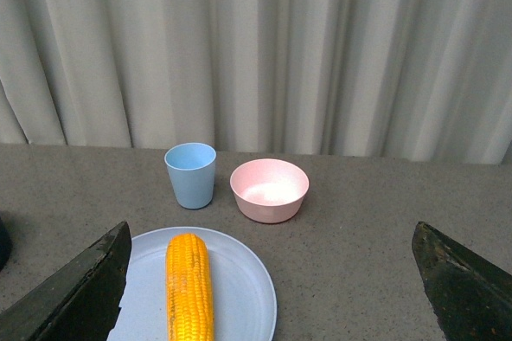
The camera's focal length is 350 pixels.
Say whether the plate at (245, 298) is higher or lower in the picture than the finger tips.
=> lower
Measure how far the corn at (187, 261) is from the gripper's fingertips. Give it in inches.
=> 11.8 inches
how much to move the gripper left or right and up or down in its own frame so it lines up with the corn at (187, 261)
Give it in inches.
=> 2.5 inches left and 8.7 inches down
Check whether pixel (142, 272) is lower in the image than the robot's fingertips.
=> yes
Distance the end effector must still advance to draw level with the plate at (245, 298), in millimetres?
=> 178 millimetres
